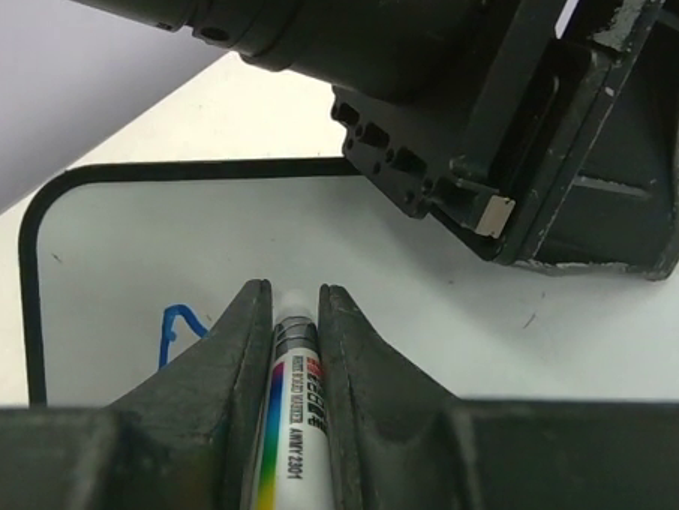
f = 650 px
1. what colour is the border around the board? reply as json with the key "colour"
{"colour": "black"}
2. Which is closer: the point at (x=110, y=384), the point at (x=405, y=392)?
point at (x=405, y=392)
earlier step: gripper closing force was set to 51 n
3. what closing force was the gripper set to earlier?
it was set to 51 n.
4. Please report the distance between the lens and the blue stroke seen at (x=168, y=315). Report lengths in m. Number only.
0.189
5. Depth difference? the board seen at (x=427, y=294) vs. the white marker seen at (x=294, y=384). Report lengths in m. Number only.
0.085
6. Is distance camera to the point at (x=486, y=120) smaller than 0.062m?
No.
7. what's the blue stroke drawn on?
on the whiteboard
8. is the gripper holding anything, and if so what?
yes, it's holding a marker between its two fingers.
